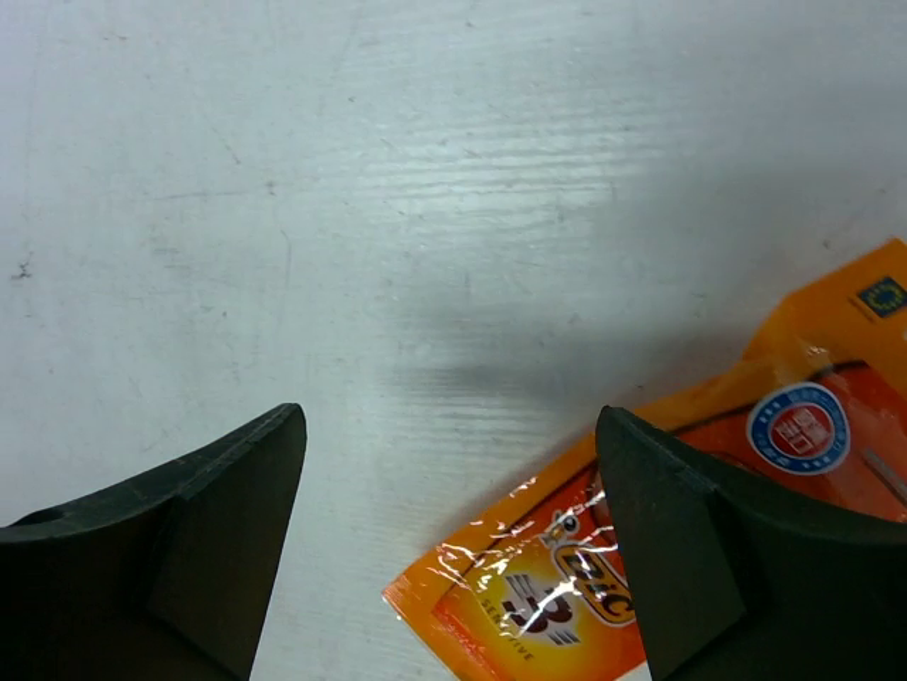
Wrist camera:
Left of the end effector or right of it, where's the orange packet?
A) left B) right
B
